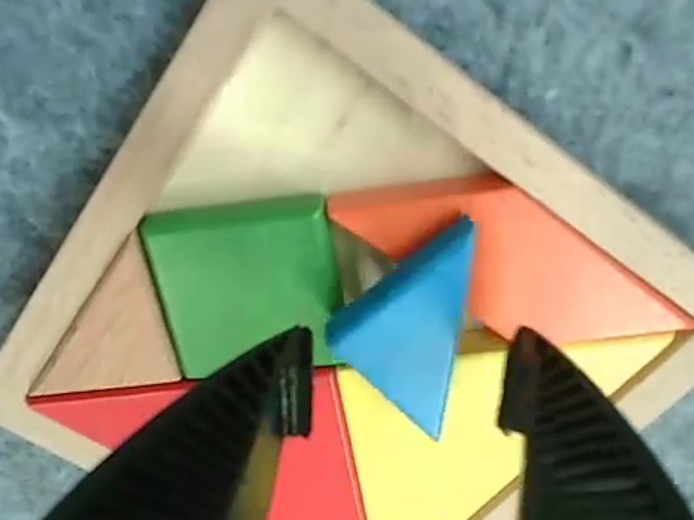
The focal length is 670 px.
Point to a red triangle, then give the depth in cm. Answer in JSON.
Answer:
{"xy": [311, 475], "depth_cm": 15.5}

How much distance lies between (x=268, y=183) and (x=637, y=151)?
7.1cm

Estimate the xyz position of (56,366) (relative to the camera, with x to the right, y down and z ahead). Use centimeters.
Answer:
(-6.1, 2.2, 14.5)

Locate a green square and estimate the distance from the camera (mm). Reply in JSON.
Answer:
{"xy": [237, 274], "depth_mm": 131}

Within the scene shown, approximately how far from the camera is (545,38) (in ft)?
0.385

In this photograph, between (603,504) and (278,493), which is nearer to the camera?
(603,504)

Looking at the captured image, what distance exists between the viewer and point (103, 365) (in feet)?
0.474

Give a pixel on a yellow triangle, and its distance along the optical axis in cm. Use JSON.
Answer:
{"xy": [430, 475], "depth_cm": 15.3}

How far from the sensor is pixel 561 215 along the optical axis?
123 mm

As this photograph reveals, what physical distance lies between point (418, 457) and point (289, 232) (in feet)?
0.200

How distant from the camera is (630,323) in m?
0.133

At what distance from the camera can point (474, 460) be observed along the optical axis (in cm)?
15.1

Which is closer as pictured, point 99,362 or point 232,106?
point 232,106

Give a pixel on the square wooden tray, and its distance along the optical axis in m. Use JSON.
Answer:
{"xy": [355, 20], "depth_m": 0.109}

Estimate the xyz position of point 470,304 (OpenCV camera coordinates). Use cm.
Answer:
(2.4, 0.9, 13.2)

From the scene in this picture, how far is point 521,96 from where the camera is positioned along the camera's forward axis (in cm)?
12.3

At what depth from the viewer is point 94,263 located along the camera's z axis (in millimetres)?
133

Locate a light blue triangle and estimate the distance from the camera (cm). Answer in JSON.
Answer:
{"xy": [407, 327], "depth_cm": 12.0}

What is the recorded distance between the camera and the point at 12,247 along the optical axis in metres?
0.142

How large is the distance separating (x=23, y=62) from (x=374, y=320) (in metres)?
0.080

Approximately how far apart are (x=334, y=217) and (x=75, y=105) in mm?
53

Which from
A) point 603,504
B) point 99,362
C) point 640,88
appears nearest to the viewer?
point 603,504
